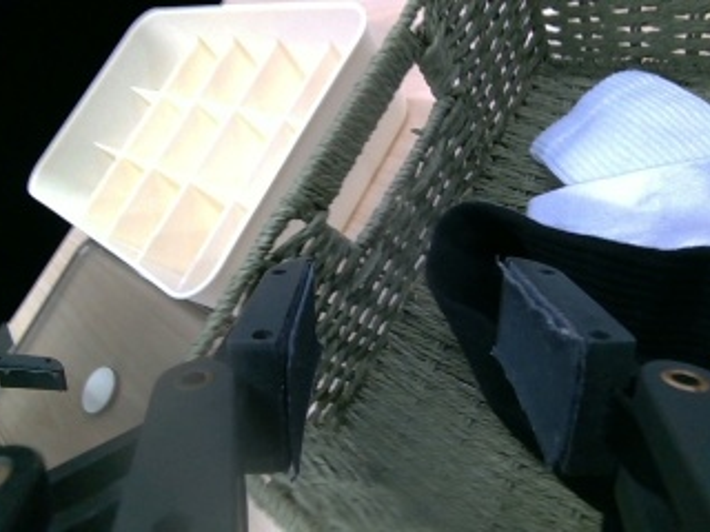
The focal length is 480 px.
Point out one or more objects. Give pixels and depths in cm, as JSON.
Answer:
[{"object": "white sock", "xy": [662, 160], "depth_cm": 19.6}, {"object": "black sock", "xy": [662, 284], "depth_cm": 13.8}]

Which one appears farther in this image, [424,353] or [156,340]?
[156,340]

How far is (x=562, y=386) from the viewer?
7.3 cm

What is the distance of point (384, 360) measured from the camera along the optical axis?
0.837 ft

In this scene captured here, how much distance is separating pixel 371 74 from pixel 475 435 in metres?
0.163

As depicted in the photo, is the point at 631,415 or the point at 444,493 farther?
the point at 444,493

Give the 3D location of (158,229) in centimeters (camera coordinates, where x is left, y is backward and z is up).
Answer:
(13.7, -33.8, 2.6)

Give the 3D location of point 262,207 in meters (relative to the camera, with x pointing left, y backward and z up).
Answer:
(0.048, -0.254, 0.031)

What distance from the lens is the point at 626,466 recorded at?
0.067 meters

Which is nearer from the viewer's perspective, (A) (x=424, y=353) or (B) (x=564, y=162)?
(B) (x=564, y=162)

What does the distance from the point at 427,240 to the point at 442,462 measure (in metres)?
0.109

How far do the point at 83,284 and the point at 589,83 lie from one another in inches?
17.48

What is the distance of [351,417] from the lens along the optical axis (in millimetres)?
251

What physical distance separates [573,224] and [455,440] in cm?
11.0

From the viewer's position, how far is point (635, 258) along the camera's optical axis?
137 mm

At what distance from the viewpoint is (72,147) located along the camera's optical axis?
1.426ft

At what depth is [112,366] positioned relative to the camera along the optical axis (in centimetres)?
38.2

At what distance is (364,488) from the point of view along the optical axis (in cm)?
20.3
